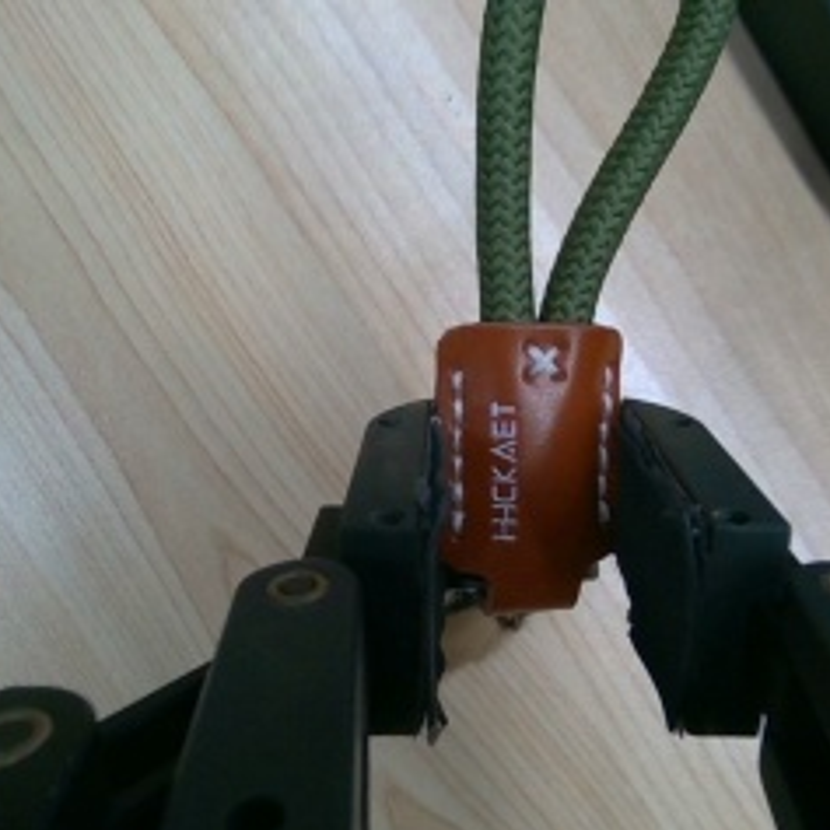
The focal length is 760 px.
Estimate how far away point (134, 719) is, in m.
0.064
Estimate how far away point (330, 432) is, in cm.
18.5
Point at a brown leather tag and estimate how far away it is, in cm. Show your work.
Pixel: (523, 376)
Opposite edges: (515, 612), (531, 322)
Apparent size = √((531 − 515)² + (612 − 322)²) = 290 px
Real size ≈ 3.6 cm
Distance = focal length × real size ÷ apparent size = 760 × 3.6 ÷ 290 = 9.4 cm
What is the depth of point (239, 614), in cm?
6.6
